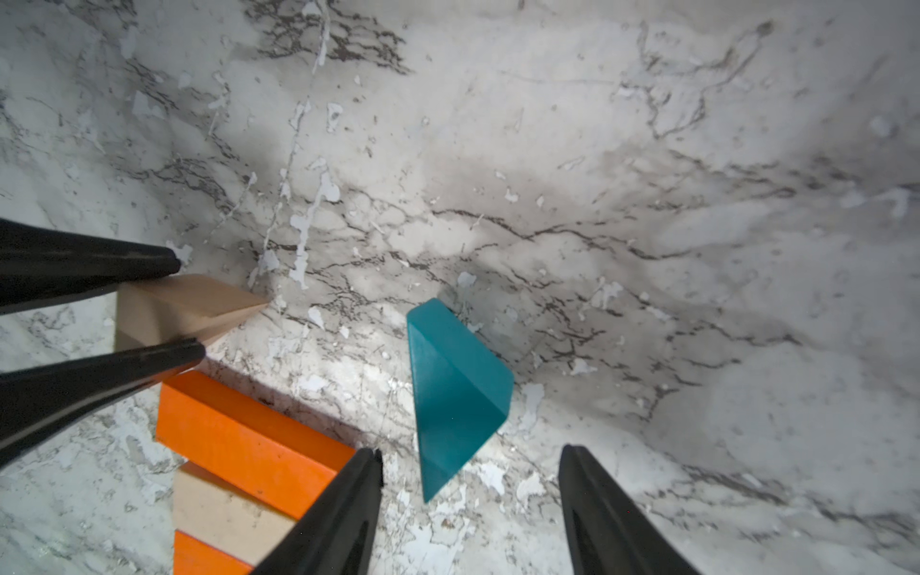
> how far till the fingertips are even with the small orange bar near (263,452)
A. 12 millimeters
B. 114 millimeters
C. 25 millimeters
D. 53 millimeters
C.
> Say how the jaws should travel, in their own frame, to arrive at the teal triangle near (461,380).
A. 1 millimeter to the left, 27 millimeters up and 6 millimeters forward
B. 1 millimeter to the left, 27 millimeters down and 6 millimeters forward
A.
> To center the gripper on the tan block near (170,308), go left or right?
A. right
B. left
B.
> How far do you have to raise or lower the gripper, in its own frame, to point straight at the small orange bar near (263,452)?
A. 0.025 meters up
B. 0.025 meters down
B.
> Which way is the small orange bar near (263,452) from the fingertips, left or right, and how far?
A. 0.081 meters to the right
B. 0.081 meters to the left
B.
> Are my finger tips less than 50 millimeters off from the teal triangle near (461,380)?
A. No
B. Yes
B.
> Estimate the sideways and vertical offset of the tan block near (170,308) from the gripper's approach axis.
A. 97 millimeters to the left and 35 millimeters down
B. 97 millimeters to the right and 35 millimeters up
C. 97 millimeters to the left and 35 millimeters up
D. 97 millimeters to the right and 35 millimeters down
C.
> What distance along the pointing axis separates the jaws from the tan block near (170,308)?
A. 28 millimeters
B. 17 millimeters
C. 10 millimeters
A.
